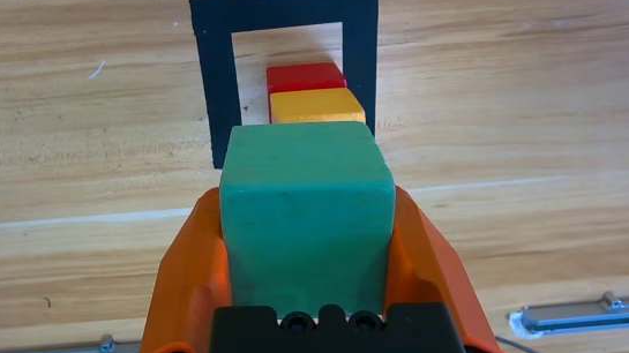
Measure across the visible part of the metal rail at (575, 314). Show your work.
Actual size ≈ 2.2 cm
Edge pixels: (574, 303), (578, 333)
Size in the image = sqrt((578 - 574)^2 + (333 - 303)^2) = 30 px
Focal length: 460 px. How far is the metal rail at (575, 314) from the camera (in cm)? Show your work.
Depth = focal length * actual size / size in the image = 460 * 2.2 / 30 = 33.7 cm
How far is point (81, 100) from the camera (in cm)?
26.7
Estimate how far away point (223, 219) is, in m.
0.106
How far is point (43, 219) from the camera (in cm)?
30.2
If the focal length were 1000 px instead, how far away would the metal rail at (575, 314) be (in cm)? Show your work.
Depth = focal length * actual size / size in the image = 1000 * 2.2 / 30 = 73.3 cm
